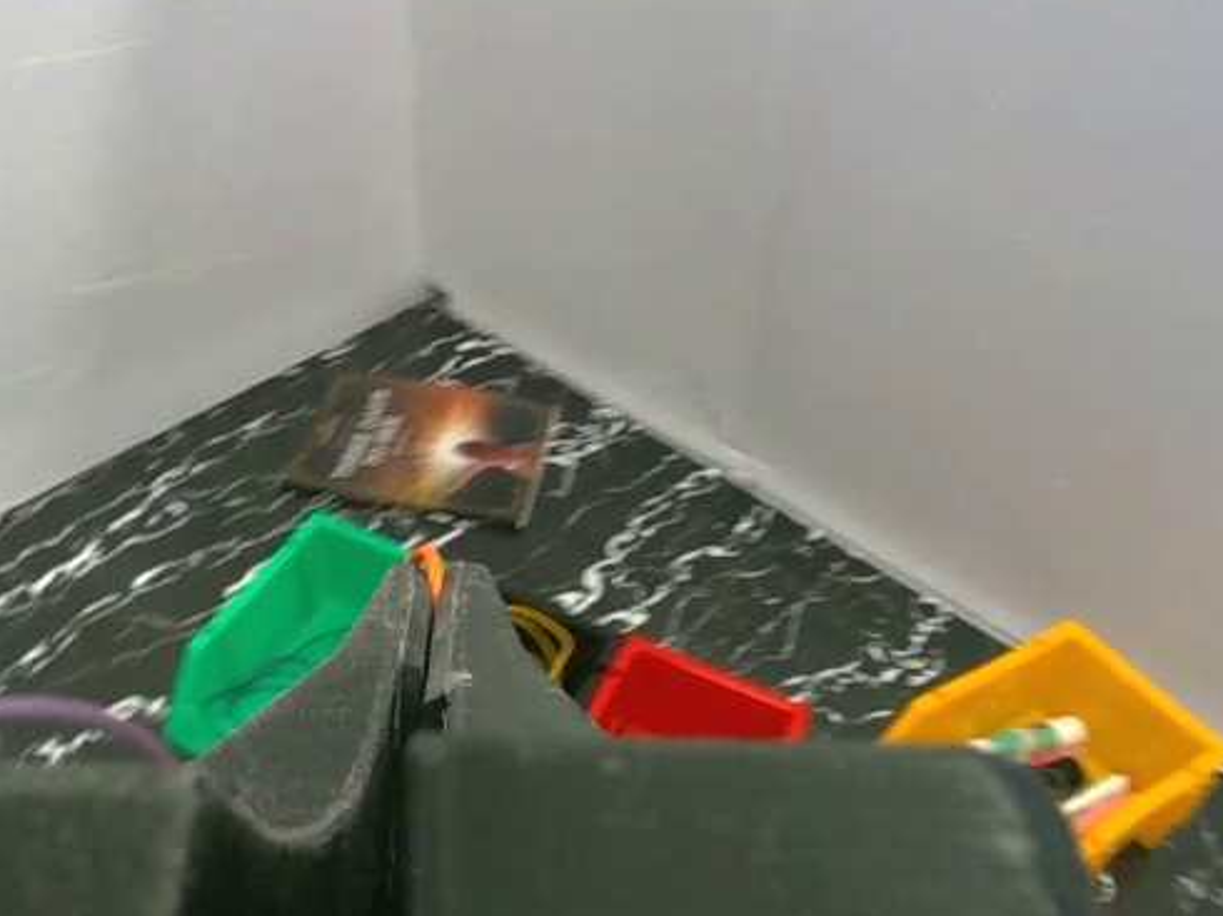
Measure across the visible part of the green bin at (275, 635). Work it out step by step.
Real size ≈ 18.8 cm
Opposite edges: (171, 740), (369, 532)
Apparent size = √((369 − 171)² + (740 − 532)²) = 287 px
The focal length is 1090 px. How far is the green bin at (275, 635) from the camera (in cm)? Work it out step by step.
Depth = focal length × real size / apparent size = 1090 × 18.8 / 287 = 71.4 cm
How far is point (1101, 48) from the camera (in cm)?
60.5
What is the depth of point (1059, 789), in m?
0.679
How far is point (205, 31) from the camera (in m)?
0.861
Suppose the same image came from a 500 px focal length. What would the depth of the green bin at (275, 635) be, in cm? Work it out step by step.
Depth = focal length × real size / apparent size = 500 × 18.8 / 287 = 32.8 cm
